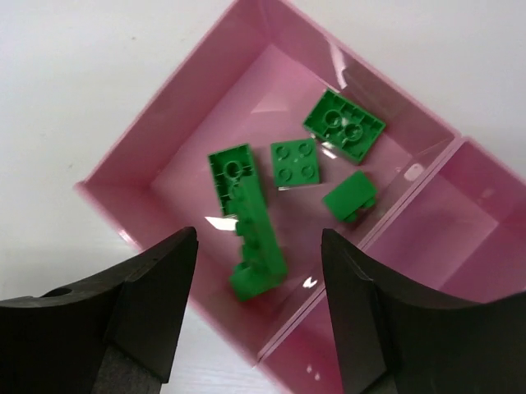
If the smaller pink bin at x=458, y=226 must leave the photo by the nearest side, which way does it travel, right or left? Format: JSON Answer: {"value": "right"}
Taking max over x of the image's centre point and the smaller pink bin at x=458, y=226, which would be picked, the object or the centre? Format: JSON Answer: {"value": "the object"}
